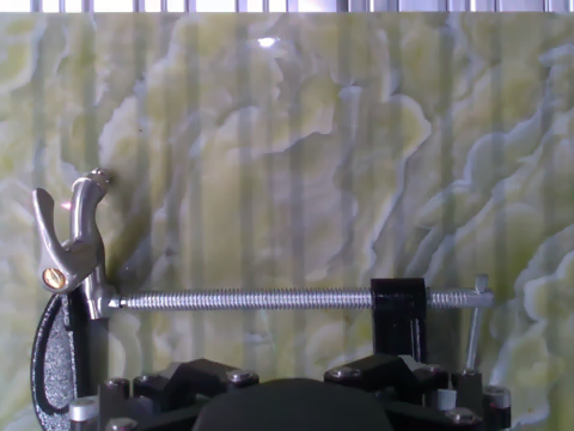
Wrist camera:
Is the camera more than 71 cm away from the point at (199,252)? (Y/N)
N
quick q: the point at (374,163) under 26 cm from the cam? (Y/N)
N
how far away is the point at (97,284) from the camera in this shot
approx. 39.0 cm
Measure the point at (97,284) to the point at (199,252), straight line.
approx. 7.5 cm
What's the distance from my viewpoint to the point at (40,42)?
approx. 41.5 cm
